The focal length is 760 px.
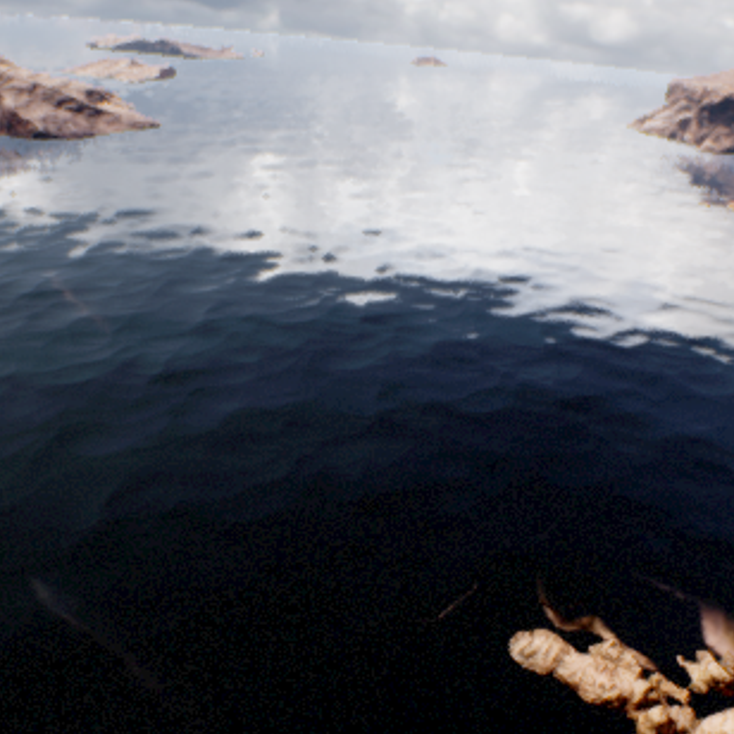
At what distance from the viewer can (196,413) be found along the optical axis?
49.0m

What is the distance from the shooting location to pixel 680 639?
32665 millimetres

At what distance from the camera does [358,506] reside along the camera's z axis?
4062cm

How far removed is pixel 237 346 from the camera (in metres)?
59.3

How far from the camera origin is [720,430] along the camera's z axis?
52099mm

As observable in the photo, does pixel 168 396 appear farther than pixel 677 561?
Yes

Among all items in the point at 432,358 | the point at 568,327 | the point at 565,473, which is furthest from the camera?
the point at 568,327

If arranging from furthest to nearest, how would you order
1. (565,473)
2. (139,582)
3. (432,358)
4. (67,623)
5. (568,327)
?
1. (568,327)
2. (432,358)
3. (565,473)
4. (139,582)
5. (67,623)

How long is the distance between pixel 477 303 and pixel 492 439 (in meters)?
26.0

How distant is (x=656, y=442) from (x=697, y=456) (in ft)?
8.77

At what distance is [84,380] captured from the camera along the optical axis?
52138mm

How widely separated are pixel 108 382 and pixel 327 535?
22080mm

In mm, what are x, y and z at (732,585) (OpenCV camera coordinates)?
(18213, 10854, 36533)

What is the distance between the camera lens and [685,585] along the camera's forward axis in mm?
36299

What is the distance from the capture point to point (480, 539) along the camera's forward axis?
38.6 m

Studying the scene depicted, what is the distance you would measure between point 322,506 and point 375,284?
38.1 m

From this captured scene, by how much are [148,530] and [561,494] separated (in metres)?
22.8

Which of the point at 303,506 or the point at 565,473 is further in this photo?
the point at 565,473

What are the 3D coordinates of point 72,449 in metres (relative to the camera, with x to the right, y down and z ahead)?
(-17.00, 4.86, 44.06)

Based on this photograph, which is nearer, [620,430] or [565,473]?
[565,473]

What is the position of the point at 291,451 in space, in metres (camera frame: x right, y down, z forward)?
(-4.50, 5.16, 45.43)

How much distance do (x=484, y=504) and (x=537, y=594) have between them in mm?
7660

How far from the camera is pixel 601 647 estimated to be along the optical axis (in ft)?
102
